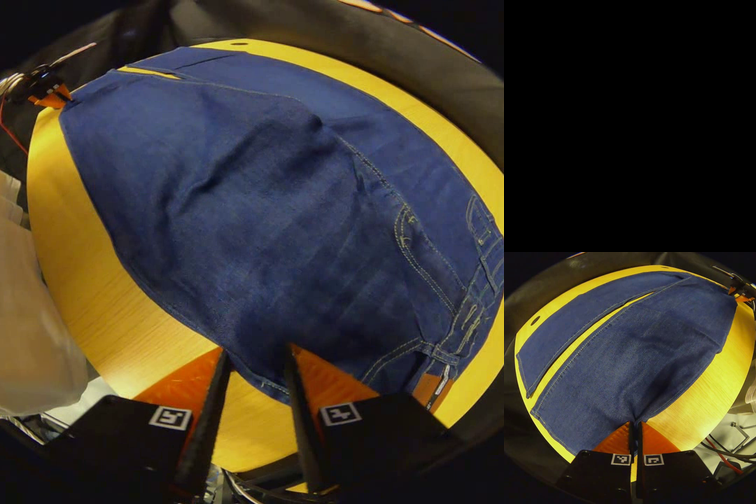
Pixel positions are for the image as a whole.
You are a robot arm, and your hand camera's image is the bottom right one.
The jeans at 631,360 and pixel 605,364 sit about 37 mm from each other.
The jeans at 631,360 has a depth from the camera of 152 mm.
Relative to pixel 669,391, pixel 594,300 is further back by 73 mm.
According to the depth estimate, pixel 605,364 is 157 mm from the camera.
